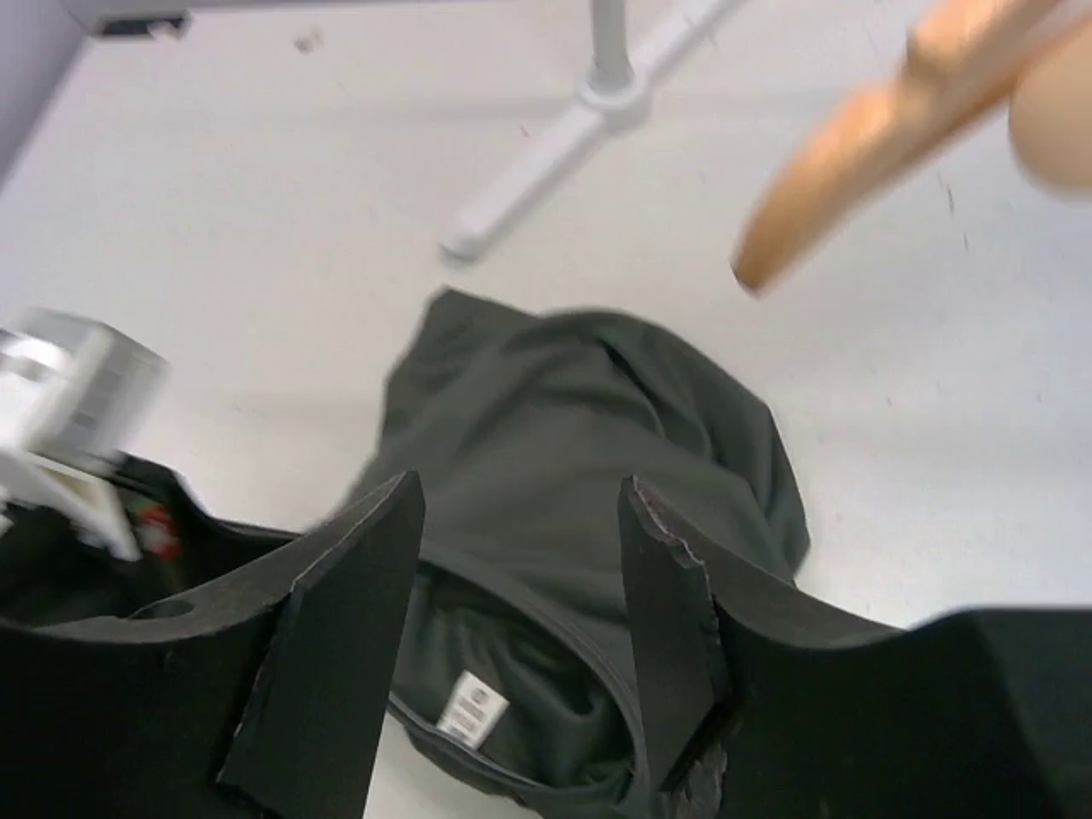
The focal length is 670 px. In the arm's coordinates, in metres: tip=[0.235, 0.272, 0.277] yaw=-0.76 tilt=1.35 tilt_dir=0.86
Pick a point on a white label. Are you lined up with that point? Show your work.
White label: pixel (475, 708)
Where the gripper would land if it went straight down: (628, 646)
Gap right in the picture ≈ -0.074 m
Gap up in the picture ≈ -0.033 m
Picture right, in the arm's axes = (cos(yaw), sin(yaw)) = (cos(-0.76), sin(-0.76)) = (0.725, -0.689)
Picture up, in the arm's axes = (-sin(yaw), cos(yaw)) = (0.689, 0.725)
Move = gap right × picture right + gap up × picture up = -0.074 × (0.725, -0.689) + (-0.033) × (0.689, 0.725) = (-0.076, 0.027) m
New position = tip + move = (0.235, 0.272) + (-0.076, 0.027) = (0.159, 0.299) m
Length of the move = √((-0.076)² + 0.027²) = 0.081 m
Lined up (within 0.02 m)? 0.081 ≥ 0.02, so no
